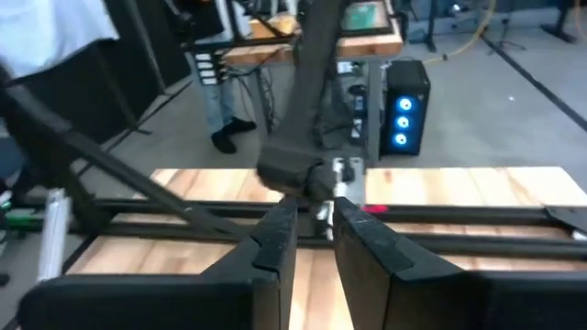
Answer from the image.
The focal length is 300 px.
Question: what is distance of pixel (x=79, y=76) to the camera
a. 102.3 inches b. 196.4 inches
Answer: a. 102.3 inches

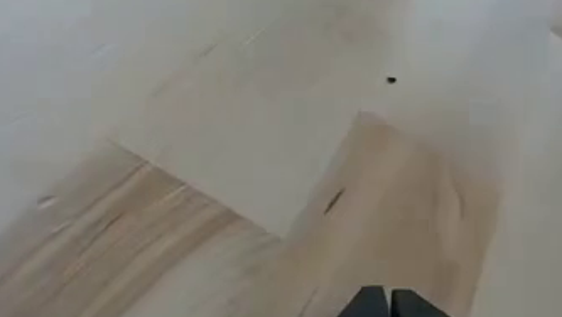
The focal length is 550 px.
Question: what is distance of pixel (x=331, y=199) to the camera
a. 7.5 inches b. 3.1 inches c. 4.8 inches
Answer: c. 4.8 inches

